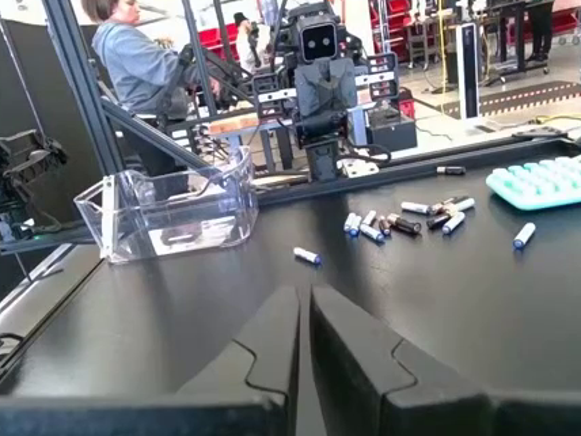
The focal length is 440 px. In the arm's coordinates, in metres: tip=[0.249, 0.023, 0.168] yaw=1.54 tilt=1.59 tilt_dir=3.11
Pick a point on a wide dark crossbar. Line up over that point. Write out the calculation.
Wide dark crossbar: pixel (101, 432)
Spot straight below the gripper: below the image
Offset right in the image ≈ -0.017 m
Offset up in the image ≈ -0.070 m, after correcting for the viewing angle (in raw pixels, the point is above the landing spot)
Image right, in the arm's axes = (cos(yaw), sin(yaw)) = (cos(1.54), sin(1.54)) = (0.031, 1.000)
Image up, in the arm's axes = (-sin(yaw), cos(yaw)) = (-1.000, 0.031)
Move = offset right * image right + offset up * image up = -0.017 * (0.031, 1.000) + (-0.070) * (-1.000, 0.031) = (0.069, -0.019) m
New position = tip + move = (0.249, 0.023) + (0.069, -0.019) = (0.318, 0.004) m
Distance to move = sqrt(0.069^2 + (-0.019)^2) = 0.072 m
Already lined up (within 0.02 m)? 0.072 >= 0.02, so no
